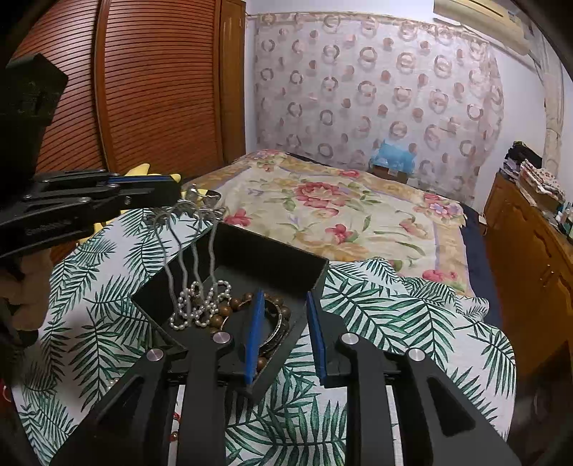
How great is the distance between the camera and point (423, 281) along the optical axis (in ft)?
1.70

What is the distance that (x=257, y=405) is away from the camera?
0.461ft

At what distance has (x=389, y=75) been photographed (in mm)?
1258

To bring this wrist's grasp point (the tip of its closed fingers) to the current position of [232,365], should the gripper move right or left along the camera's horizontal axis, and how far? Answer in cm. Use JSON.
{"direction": "left", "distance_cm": 2.0}

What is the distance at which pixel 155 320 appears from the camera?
17.9cm

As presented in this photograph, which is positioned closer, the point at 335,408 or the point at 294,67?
the point at 335,408

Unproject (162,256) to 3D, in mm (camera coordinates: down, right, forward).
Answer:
(20, -171, 273)

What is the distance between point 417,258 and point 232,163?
3.705 feet

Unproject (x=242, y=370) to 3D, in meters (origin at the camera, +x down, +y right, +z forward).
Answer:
(0.045, -0.015, 0.067)

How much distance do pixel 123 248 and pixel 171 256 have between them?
10.4 cm

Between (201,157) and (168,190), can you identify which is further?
(201,157)

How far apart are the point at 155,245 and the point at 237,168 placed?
980 mm

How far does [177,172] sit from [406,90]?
70.37 inches

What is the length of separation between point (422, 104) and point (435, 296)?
5.430 ft

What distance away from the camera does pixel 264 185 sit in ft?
3.60

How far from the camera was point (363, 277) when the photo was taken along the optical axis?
0.48 meters

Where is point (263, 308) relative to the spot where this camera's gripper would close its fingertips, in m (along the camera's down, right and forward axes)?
(-0.002, -0.013, -0.019)

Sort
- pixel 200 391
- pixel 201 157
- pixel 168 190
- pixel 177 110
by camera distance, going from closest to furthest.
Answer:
pixel 200 391 → pixel 168 190 → pixel 177 110 → pixel 201 157

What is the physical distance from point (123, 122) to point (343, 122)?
1671mm

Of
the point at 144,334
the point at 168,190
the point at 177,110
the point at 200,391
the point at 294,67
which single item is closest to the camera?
the point at 200,391

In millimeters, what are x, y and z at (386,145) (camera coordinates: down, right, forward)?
(-828, 870, 1621)

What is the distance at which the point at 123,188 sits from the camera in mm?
104

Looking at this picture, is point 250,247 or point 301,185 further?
point 301,185

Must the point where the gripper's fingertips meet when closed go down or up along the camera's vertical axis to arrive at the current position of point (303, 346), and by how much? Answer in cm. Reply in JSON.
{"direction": "down", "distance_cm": 5.8}

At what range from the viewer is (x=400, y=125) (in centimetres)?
147.2

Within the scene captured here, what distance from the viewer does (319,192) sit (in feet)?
3.45

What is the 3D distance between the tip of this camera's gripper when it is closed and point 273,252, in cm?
8.9
